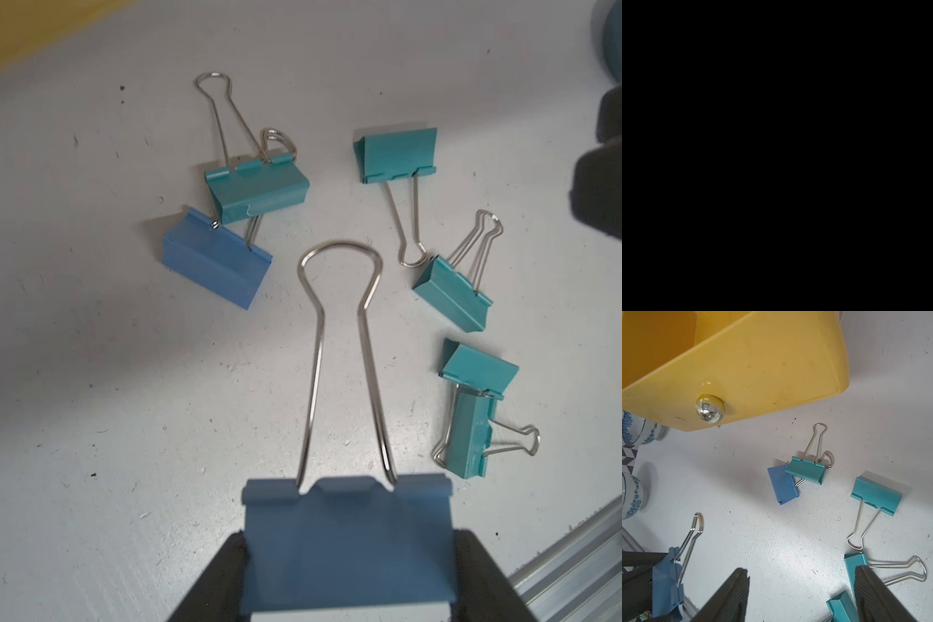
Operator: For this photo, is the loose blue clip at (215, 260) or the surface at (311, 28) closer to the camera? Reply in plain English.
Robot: the loose blue clip at (215, 260)
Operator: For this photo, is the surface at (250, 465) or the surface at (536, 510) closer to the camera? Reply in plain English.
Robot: the surface at (250, 465)
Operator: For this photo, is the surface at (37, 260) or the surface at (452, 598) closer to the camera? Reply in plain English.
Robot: the surface at (452, 598)
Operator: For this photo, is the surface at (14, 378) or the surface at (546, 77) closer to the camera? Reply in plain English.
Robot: the surface at (14, 378)
